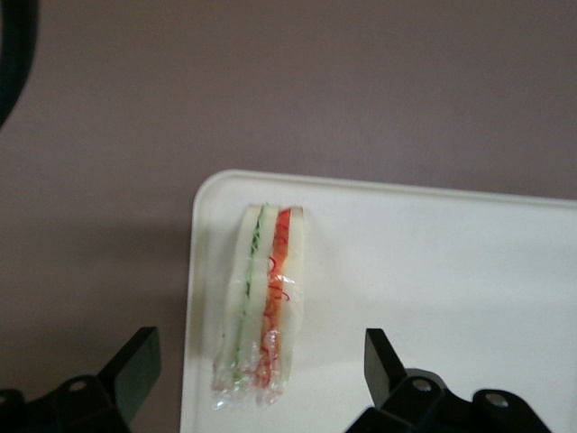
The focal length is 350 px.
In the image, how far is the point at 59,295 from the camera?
0.303 m

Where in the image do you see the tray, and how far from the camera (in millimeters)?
[433, 271], 311 millimeters

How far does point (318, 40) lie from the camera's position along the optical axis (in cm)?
29.5

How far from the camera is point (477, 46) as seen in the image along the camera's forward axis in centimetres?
29.9

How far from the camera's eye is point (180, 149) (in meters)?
0.297

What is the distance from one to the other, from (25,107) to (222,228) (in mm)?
192

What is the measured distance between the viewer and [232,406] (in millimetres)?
311

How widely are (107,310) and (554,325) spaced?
0.404m

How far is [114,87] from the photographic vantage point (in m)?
0.292

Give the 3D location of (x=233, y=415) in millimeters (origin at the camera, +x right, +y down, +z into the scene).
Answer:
(-51, 174, 312)

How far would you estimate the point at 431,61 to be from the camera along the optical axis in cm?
29.9

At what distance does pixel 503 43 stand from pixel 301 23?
175 millimetres

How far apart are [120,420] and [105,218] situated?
0.251m

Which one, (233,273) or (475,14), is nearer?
(233,273)

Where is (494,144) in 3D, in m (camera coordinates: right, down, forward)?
(0.179, -0.067, 0.305)

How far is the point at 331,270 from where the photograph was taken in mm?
307

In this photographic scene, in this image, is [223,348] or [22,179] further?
[22,179]

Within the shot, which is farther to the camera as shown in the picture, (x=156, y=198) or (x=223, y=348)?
(x=156, y=198)
